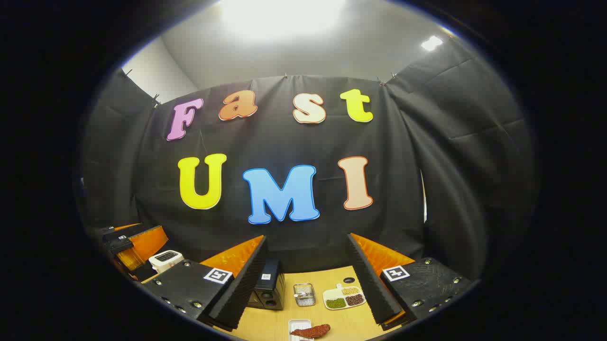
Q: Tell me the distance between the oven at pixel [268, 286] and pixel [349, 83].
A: ~132.1 cm
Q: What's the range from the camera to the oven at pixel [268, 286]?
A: 33.1 cm or so.
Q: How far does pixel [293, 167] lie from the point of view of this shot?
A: Depth: 72.0 cm.
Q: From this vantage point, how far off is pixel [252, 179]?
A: I'd estimate 68.4 cm.
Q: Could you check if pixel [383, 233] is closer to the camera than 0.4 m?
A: Nope.
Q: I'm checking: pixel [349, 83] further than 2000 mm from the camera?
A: Nope.
